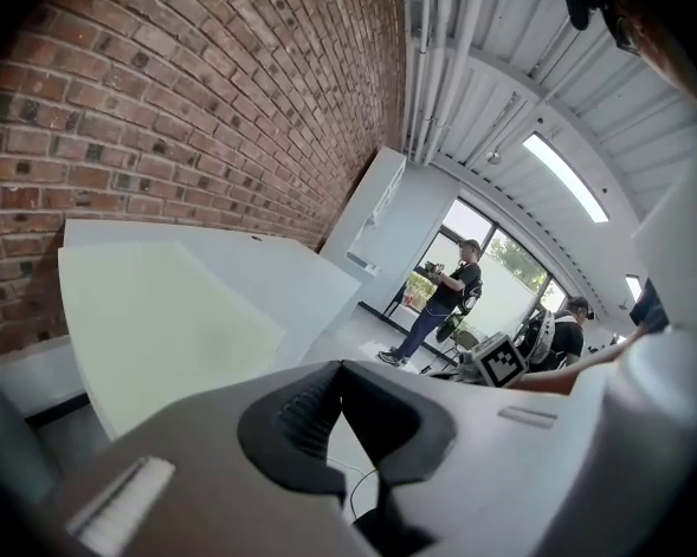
the spot at [273, 116] distance from lens: 0.52 m.
the spot at [408, 287] distance from lens: 3.17 m.
the spot at [223, 175] distance from lens: 0.51 m.
the spot at [186, 212] distance from lens: 0.46 m.
the spot at [387, 354] distance from lens: 2.06 m.
the spot at [340, 297] distance from lens: 0.76 m.
the spot at [327, 123] depth: 0.79 m.
the spot at [340, 297] / the spot at [327, 123] distance: 0.94 m.
